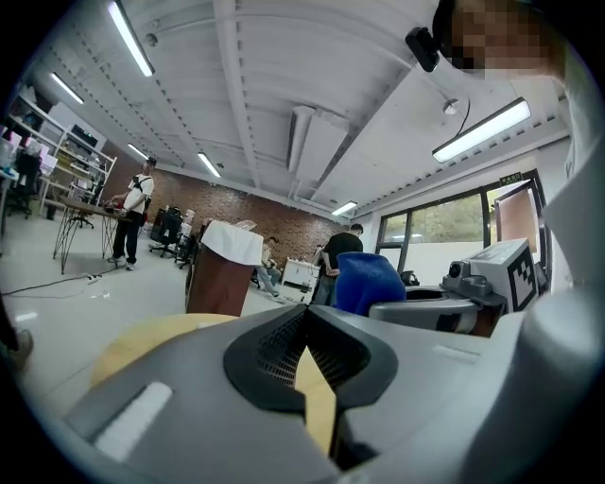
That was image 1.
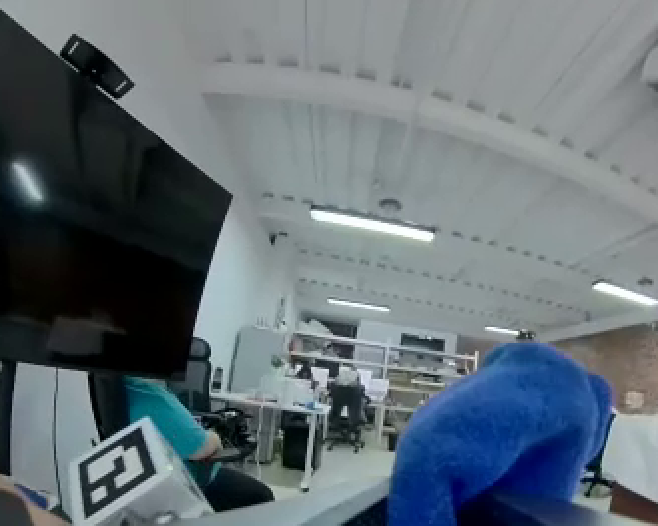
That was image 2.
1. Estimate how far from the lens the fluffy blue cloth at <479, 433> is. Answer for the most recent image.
0.07 m from the camera.
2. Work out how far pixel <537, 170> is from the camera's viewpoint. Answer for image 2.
I'd estimate 2.11 m.
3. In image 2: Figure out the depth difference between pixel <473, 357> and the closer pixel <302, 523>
Approximately 4.03 m.
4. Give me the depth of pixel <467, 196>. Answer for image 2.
Close to 2.74 m.
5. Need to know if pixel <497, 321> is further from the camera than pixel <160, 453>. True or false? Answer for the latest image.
true
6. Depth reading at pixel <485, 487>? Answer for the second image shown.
Depth: 0.06 m.
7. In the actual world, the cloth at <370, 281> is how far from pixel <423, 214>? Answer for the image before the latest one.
Approximately 3.35 m.
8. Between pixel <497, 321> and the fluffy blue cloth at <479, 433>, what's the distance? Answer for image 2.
Close to 5.36 m.
